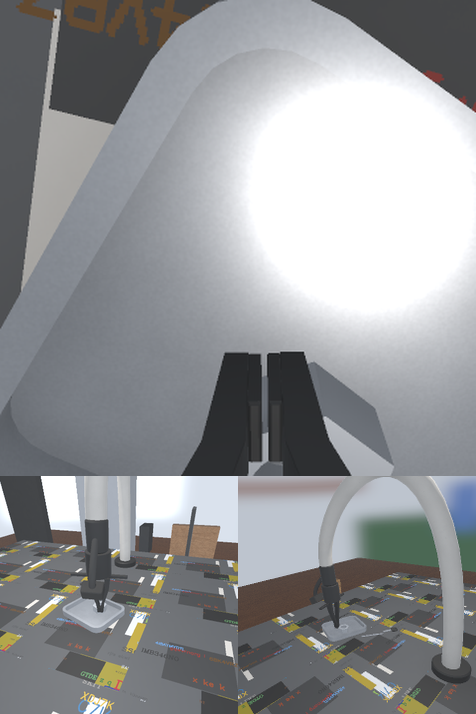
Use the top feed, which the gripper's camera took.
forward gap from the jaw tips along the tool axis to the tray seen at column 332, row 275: 1.3 centimeters
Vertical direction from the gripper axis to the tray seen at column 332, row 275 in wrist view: Up
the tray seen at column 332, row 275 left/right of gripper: Right
